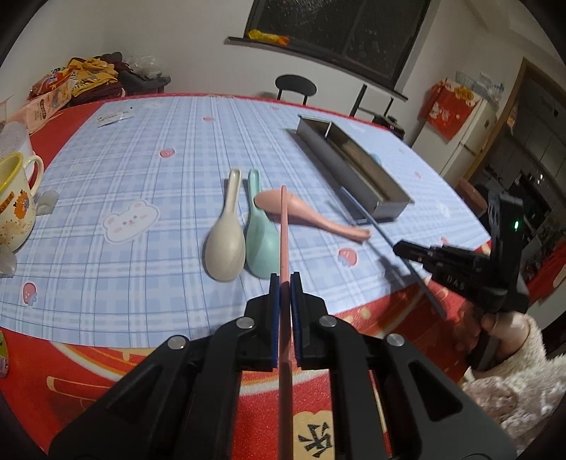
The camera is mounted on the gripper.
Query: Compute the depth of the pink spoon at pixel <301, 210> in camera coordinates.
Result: 249 mm.
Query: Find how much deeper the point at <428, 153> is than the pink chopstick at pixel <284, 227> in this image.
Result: 1476 mm.
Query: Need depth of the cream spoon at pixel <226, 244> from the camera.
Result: 186 mm.
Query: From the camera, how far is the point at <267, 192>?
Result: 249 mm.
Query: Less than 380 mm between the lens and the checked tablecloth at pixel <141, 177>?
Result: Yes.
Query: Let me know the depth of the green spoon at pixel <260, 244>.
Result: 200 mm.
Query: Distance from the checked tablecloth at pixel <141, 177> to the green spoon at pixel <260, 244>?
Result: 186 mm.
